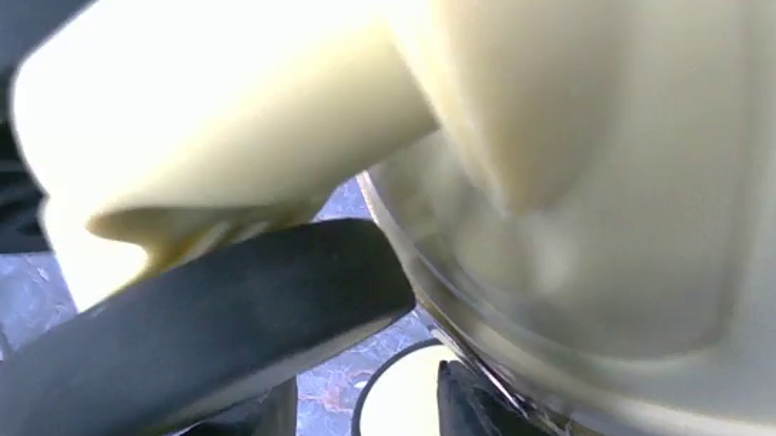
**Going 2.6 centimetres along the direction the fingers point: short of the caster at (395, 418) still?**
No.

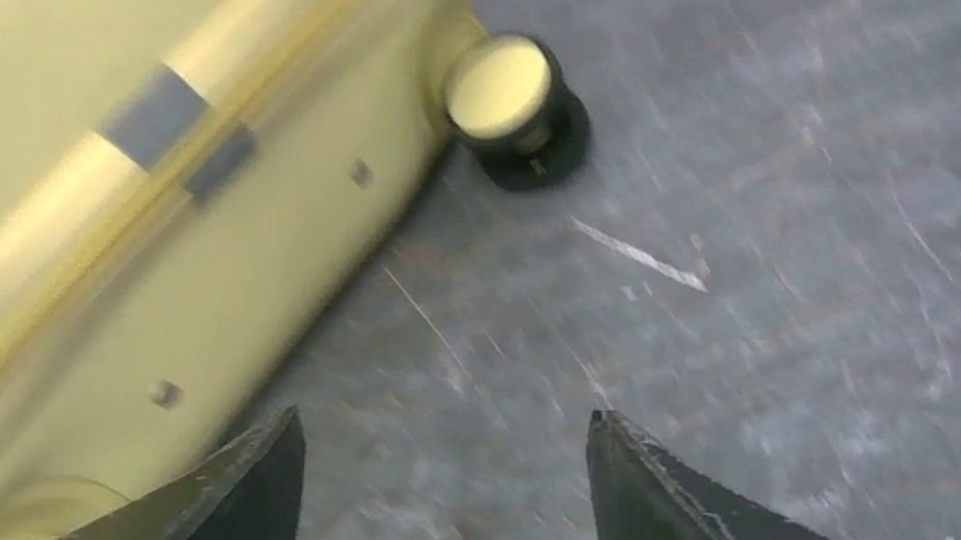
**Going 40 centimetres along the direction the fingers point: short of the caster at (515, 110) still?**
No.

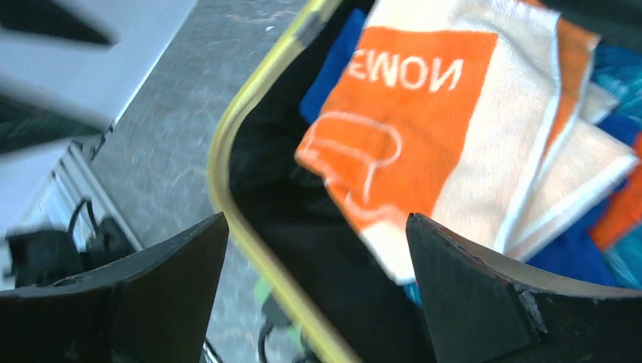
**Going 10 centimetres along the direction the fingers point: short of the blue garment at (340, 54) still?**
Yes.

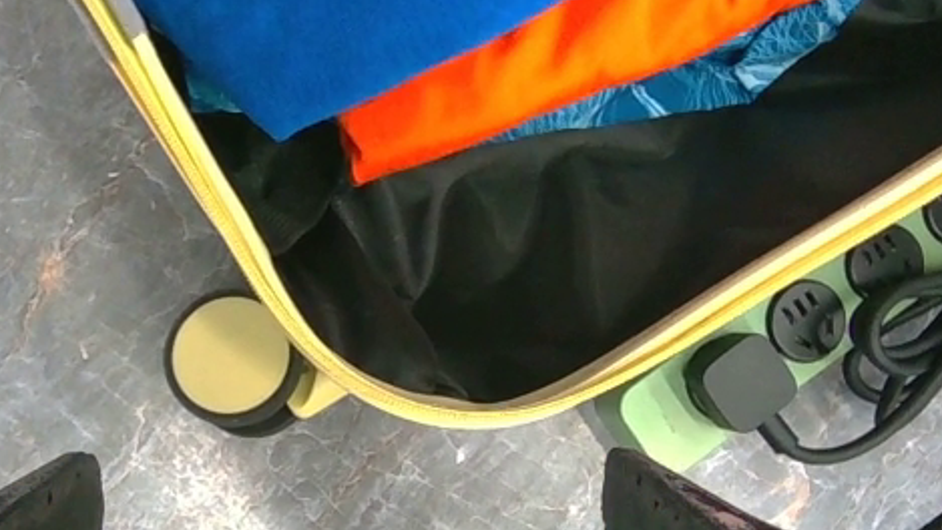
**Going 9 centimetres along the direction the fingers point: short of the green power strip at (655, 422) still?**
Yes.

